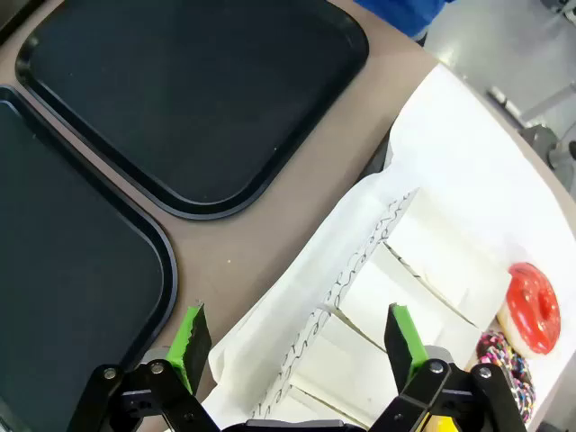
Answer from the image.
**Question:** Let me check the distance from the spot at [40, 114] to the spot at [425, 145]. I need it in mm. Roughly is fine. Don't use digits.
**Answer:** two hundred ninety millimetres

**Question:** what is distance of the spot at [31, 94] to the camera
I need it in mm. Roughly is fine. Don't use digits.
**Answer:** one hundred ninety-six millimetres

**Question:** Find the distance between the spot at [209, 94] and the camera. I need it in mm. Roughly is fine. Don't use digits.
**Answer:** two hundred seven millimetres

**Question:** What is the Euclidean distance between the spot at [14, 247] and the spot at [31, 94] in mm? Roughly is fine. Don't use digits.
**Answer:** one hundred twenty-six millimetres

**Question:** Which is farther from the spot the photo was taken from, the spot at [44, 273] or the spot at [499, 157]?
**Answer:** the spot at [499, 157]

